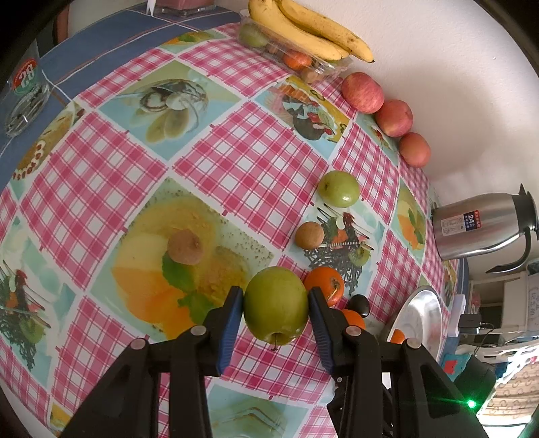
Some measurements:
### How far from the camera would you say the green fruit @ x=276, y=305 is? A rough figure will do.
That's 97 mm.

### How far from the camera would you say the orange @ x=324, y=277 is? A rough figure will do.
That's 170 mm.

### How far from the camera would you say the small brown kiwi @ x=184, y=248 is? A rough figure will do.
That's 131 mm.

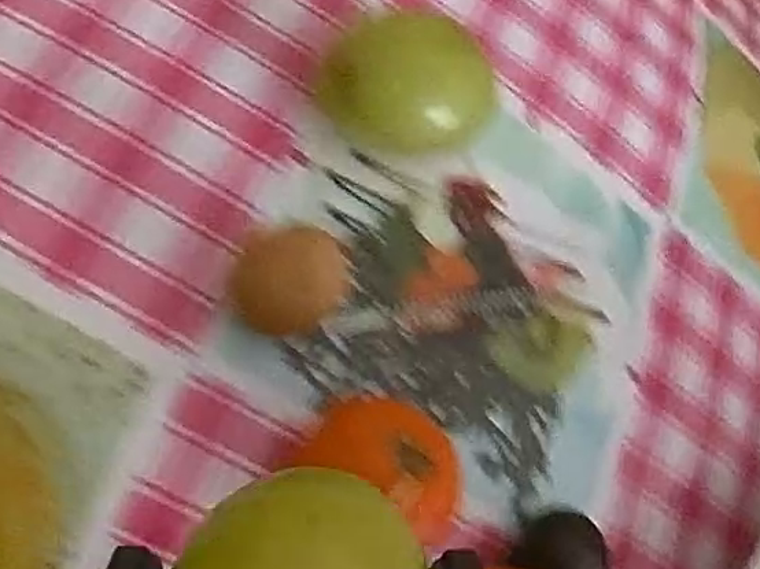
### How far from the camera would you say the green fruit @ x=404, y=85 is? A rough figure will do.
That's 195 mm.

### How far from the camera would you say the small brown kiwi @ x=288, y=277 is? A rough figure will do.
That's 181 mm.

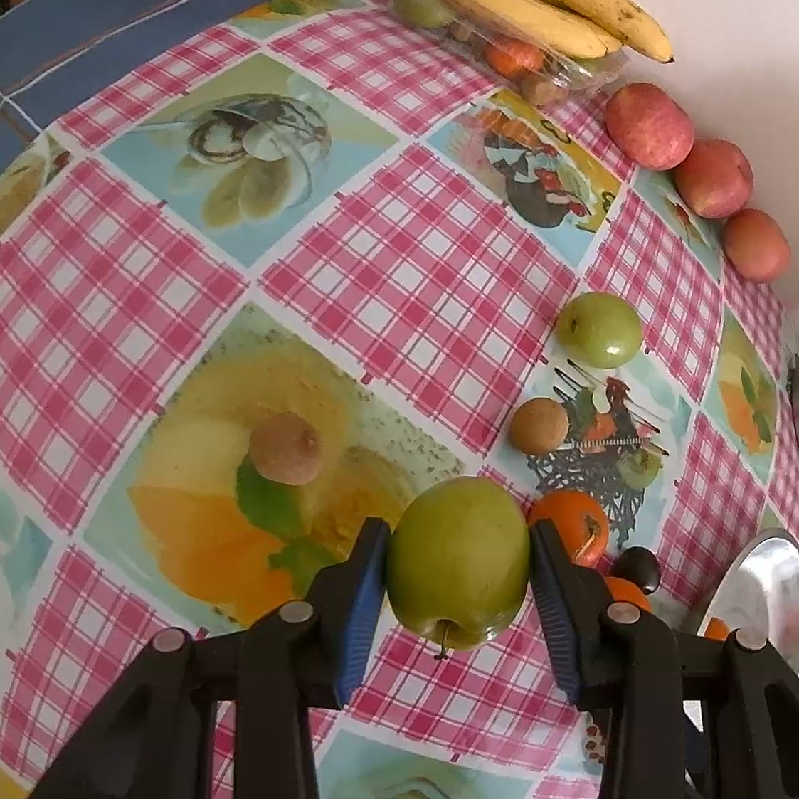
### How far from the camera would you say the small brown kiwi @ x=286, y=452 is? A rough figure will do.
That's 137 mm.

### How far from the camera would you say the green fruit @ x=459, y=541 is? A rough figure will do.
That's 98 mm.

